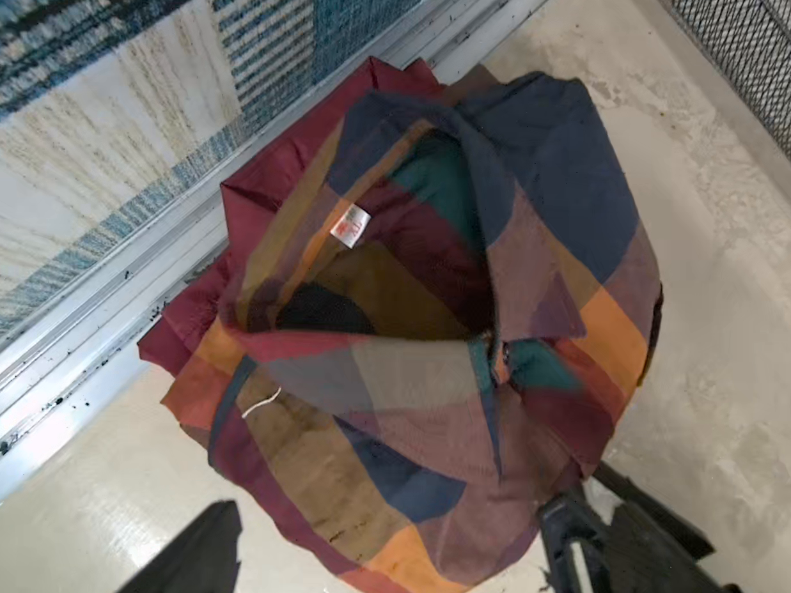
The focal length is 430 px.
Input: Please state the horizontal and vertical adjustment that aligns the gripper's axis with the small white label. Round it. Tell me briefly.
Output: Go 4 centimetres left and 1 centimetre up.
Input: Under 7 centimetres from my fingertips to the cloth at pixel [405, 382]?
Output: no
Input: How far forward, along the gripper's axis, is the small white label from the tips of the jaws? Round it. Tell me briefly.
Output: Looks like 16 centimetres.
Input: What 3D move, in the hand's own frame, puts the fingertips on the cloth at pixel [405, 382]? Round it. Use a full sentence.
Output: Move the gripper 1 centimetre left, 4 centimetres down and 10 centimetres forward.
